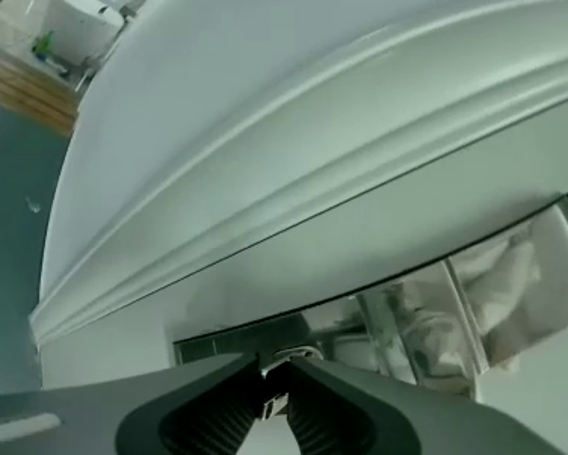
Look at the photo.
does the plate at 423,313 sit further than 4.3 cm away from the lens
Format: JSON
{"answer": true}
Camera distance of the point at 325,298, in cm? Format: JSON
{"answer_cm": 14.1}
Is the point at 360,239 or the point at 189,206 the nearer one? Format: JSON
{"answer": "point at 360,239"}
